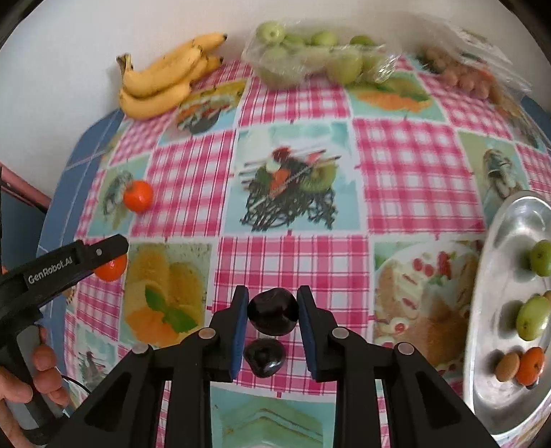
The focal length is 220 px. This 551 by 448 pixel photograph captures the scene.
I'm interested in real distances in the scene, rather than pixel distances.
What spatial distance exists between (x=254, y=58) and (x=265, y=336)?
0.269 metres

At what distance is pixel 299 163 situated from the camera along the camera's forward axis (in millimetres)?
190

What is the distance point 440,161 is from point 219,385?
275 mm

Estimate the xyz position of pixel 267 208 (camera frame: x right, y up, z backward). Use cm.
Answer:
(-0.7, 1.3, -18.2)

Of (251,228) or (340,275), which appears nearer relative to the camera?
(340,275)

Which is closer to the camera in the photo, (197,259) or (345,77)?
(197,259)

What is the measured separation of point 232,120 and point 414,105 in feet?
0.689

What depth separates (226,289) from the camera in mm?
165

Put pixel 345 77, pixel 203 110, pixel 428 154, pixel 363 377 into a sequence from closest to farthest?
pixel 363 377 < pixel 428 154 < pixel 345 77 < pixel 203 110

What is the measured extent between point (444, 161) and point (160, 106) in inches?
14.74

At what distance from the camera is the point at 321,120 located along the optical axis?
201 mm

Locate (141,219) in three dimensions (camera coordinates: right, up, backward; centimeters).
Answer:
(-15.0, 0.7, -21.5)

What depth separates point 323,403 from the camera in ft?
0.384

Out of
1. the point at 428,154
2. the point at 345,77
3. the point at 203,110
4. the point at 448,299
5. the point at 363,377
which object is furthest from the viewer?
the point at 203,110

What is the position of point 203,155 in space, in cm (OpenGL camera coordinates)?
(-7.7, 7.4, -22.1)

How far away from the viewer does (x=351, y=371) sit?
0.054 metres

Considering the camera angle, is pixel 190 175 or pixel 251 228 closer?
pixel 251 228

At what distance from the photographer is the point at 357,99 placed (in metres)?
0.202

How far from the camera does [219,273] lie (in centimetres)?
17.2

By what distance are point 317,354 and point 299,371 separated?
3.43 inches

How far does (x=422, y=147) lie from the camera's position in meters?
0.167

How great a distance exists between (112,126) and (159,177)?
0.952 feet

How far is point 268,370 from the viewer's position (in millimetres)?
120
